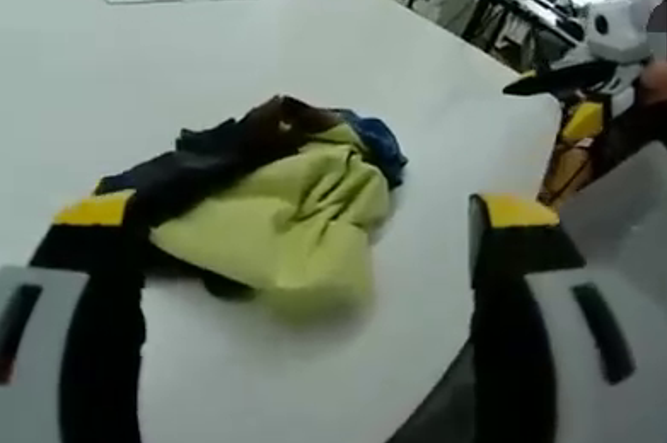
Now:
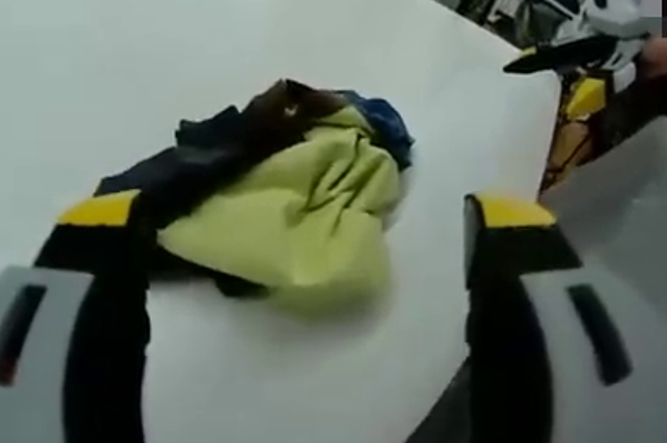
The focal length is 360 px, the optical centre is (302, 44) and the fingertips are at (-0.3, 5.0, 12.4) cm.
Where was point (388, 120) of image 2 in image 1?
[381, 138]
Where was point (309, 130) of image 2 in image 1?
[303, 144]
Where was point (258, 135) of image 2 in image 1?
[253, 146]
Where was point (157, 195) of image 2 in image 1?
[155, 194]
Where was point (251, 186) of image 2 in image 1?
[244, 192]
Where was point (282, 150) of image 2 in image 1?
[274, 162]
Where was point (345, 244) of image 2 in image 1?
[330, 253]
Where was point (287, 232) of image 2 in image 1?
[275, 238]
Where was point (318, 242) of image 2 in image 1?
[304, 250]
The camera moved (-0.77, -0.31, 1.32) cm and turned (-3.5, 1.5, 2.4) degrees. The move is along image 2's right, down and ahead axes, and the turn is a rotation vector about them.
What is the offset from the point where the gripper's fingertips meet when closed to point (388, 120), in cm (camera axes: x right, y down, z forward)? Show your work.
Match in image 1: (381, 138)
Lens distortion: too large to triangulate
Depth ≈ 29.0 cm
Right of the camera ≈ 7.1 cm
Down from the camera ≈ 6.3 cm
From the fingertips = (right, down, depth) − fingertips = (7.1, 6.3, 29.0) − (-0.3, 5.0, 12.4) = (7.4, 1.3, 16.6) cm
Between the fingers? no
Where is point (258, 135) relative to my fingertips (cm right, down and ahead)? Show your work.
Match in image 1: (253, 146)
Lens distortion: small
Corrected for the turn = (253, 146) rotated by (3.5, -1.5, -2.4) degrees = (248, 125)
Disparity in x = 248 − 258 = -10 px
Pixels from centre = 248 − 302 = -54 px
Depth = (focal length × move right − pixels from centre × move ahead) ÷ disparity = (360 × (-0.77) − (-54) × 1.32) ÷ (-10) = (-277.2 − (-71.28)) ÷ (-10) = -205.92 ÷ (-10) = 20.6 cm
Right of the camera ≈ -2.6 cm
Down from the camera ≈ 5.4 cm
From the fingertips = (right, down, depth) − fingertips = (-2.6, 5.4, 20.6) − (-0.3, 5.0, 12.4) = (-2.3, 0.4, 8.2) cm
Between the fingers? no
